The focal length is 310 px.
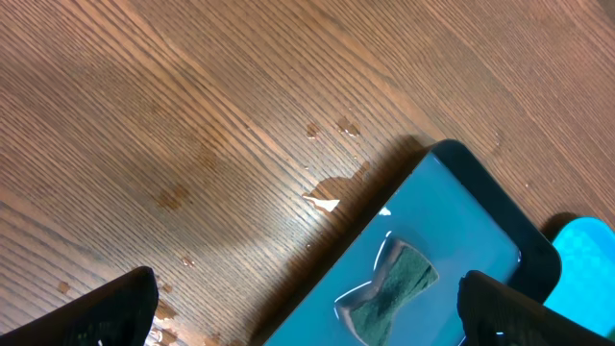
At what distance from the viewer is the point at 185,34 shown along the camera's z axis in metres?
0.26

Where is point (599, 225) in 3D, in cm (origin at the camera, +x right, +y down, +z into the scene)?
(32.5, 5.8, 34.6)

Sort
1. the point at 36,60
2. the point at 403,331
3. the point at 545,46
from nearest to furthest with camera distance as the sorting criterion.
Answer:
the point at 36,60 → the point at 403,331 → the point at 545,46

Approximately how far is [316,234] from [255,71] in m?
0.15

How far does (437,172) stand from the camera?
0.989 feet

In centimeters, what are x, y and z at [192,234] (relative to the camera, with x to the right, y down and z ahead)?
(-9.6, 5.0, 25.7)

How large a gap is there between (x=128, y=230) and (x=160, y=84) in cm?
12.0

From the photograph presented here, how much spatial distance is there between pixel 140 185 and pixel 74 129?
0.06 metres

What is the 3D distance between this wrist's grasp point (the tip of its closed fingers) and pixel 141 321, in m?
0.05

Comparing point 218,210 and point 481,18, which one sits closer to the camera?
point 218,210

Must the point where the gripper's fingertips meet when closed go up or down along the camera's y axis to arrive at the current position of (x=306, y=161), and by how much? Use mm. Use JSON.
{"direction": "up", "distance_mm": 44}

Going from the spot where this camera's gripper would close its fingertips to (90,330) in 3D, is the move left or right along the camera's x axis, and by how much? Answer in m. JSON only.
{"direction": "left", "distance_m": 0.046}

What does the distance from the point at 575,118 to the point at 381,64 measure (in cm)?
24.2

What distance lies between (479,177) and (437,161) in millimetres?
40

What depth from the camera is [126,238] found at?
0.24 meters

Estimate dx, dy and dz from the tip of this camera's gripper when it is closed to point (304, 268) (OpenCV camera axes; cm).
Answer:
(-0.3, 5.1, 18.4)

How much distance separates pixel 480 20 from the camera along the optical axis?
320 mm

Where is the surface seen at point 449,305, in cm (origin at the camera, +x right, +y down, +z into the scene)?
(13.9, 13.0, 30.8)

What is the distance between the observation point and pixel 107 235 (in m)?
0.24

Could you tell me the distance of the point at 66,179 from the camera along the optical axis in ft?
0.77

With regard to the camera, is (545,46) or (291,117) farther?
(545,46)

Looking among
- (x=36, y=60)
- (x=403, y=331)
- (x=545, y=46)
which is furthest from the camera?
(x=545, y=46)

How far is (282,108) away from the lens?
274mm

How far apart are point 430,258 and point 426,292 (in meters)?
0.03

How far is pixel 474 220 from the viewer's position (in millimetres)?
313

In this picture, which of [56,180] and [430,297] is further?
[430,297]

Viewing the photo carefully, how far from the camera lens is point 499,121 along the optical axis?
32.6 centimetres
